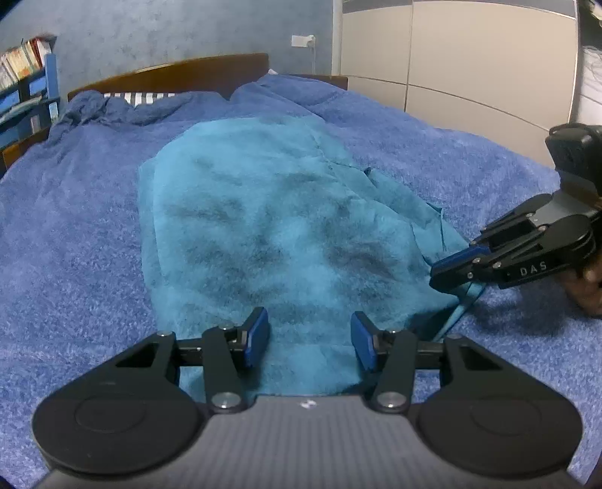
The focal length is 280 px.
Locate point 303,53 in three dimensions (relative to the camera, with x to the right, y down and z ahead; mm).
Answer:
(-23, -1630, 1915)

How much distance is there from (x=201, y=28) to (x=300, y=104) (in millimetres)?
1197

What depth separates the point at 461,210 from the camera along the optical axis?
1.281 feet

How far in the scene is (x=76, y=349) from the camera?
185mm

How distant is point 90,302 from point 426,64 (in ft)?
5.989

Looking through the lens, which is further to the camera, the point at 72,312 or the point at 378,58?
the point at 378,58

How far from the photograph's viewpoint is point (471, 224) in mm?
357

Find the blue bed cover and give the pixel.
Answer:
(67, 240)

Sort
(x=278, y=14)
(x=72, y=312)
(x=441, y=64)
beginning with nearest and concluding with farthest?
(x=72, y=312)
(x=441, y=64)
(x=278, y=14)

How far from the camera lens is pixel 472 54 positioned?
3.206 ft

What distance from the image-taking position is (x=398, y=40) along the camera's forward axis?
1383 millimetres

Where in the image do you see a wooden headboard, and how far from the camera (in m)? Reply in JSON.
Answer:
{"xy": [180, 75], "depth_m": 1.604}

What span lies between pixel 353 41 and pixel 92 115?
6.555ft

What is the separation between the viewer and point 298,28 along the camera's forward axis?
5.778 ft

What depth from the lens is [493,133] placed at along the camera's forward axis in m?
1.075

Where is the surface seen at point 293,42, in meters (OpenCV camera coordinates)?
(-0.105, -1.698, 1.832)

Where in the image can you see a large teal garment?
[271,225]

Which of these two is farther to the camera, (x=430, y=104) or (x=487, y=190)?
(x=430, y=104)

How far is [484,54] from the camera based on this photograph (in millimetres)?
915

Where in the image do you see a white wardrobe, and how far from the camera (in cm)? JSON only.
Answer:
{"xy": [470, 56], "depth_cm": 99.8}

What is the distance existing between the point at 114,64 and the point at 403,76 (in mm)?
2094
